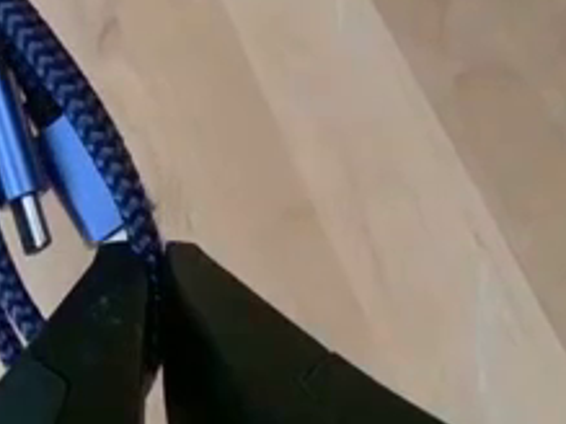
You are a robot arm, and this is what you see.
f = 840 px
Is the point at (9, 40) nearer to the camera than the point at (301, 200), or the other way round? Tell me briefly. The point at (9, 40), it seems.
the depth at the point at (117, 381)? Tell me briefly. It's 6.7 cm away.
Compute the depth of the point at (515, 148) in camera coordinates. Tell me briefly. Roughly 22.7 cm.
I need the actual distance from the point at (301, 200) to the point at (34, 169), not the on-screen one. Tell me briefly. The distance is about 16.6 cm.
